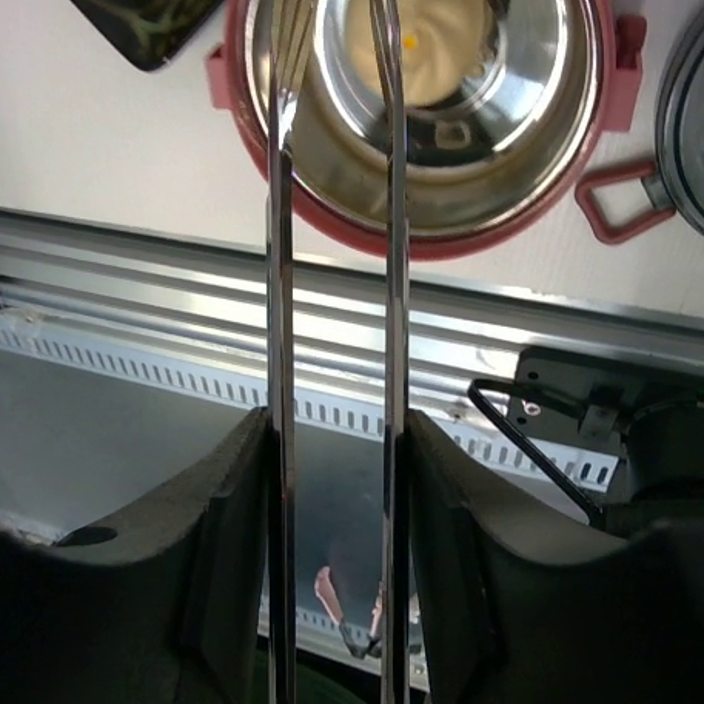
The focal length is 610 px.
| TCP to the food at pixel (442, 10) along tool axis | 157 millimeters |
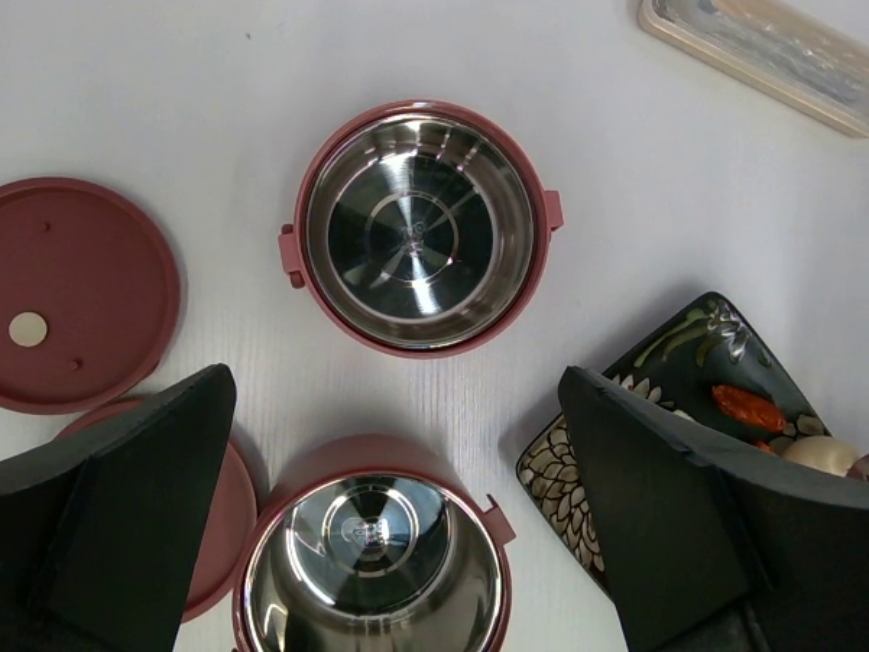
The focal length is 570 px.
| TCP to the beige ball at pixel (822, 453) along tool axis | 89 millimeters |
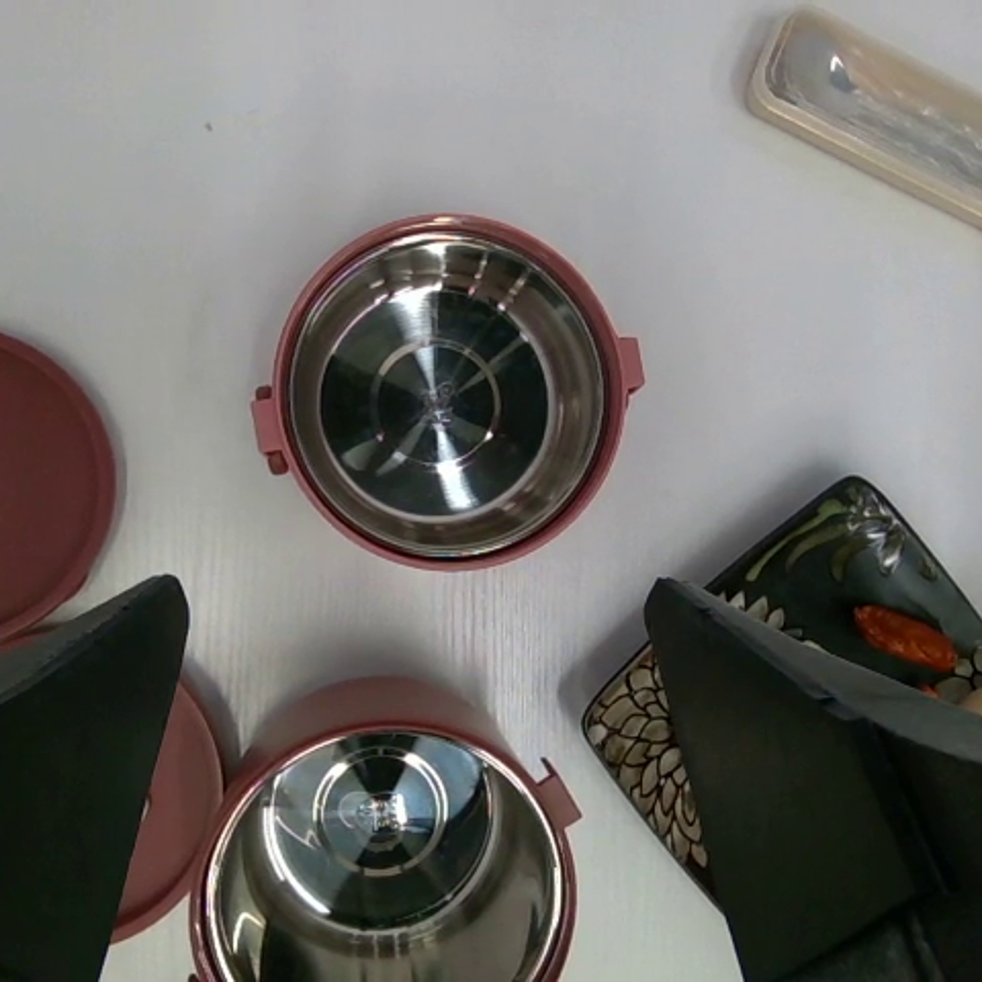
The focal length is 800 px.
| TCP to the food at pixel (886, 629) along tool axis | 122 millimeters |
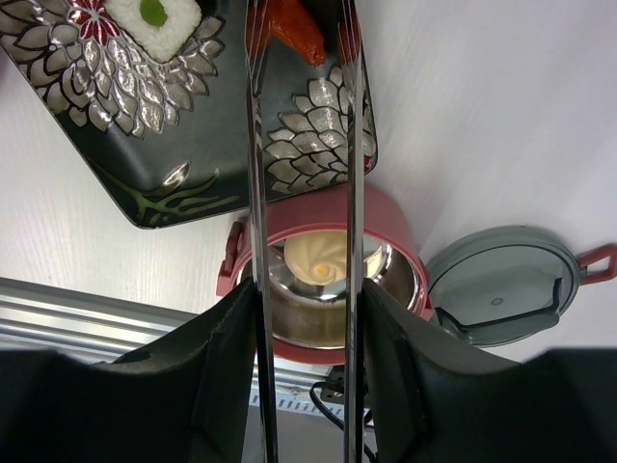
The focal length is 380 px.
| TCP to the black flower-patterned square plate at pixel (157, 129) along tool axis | 137 millimeters |
